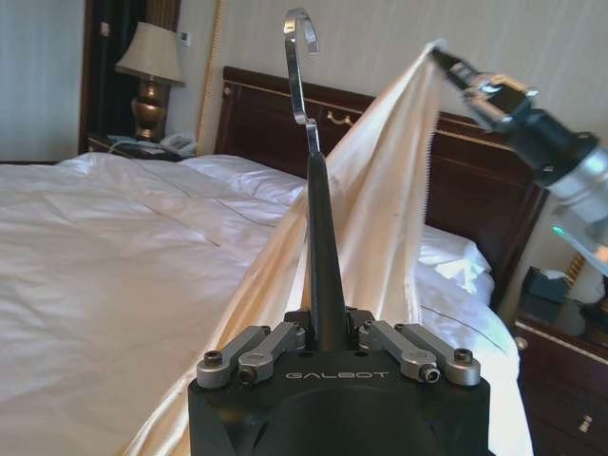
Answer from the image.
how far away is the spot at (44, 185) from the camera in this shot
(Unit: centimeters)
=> 131.9 cm.
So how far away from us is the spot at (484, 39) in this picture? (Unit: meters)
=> 1.667 m.
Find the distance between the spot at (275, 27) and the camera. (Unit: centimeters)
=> 221.7 cm.
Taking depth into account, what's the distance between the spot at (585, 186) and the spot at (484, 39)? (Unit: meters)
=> 1.624 m.
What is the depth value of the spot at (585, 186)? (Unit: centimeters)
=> 36.8 cm.
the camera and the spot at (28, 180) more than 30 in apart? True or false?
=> True.
